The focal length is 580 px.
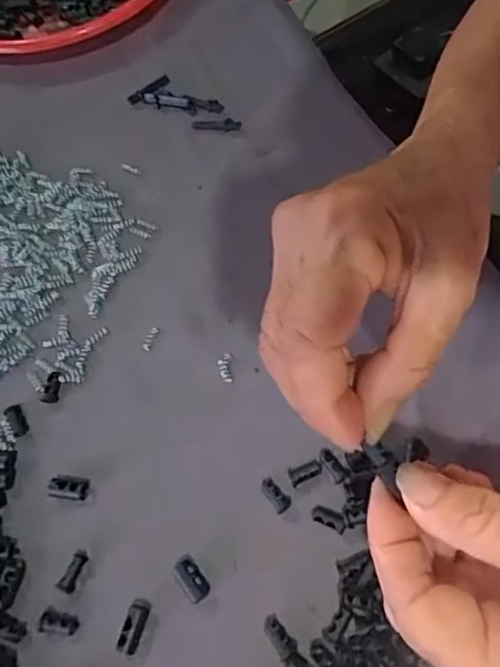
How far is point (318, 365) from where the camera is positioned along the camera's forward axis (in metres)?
0.177

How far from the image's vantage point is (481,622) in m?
0.175

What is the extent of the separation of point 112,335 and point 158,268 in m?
0.048

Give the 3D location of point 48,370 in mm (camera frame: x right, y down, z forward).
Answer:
(-111, 18, 347)

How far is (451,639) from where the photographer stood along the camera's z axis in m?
0.175

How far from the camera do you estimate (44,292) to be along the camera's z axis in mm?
367

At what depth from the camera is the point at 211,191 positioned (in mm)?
382

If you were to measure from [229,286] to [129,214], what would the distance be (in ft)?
0.286

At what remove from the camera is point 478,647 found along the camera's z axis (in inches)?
6.72

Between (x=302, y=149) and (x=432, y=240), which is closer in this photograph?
(x=432, y=240)

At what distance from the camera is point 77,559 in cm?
30.4

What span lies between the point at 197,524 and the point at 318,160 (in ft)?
0.742

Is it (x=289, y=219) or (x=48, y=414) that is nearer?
(x=289, y=219)

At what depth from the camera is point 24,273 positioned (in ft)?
1.226

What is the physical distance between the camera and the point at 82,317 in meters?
0.357

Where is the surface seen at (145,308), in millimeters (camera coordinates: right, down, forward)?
(-60, -17, 349)

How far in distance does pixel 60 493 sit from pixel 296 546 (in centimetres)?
12.1

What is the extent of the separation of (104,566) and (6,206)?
0.763ft

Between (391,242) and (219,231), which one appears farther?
(219,231)

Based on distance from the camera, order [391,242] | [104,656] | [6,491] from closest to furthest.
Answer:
[391,242] < [104,656] < [6,491]

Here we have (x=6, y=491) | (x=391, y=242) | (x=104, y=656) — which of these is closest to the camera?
(x=391, y=242)

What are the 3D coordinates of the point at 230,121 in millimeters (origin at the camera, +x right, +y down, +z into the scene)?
(-14, -148, 392)

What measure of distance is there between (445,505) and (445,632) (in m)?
0.034
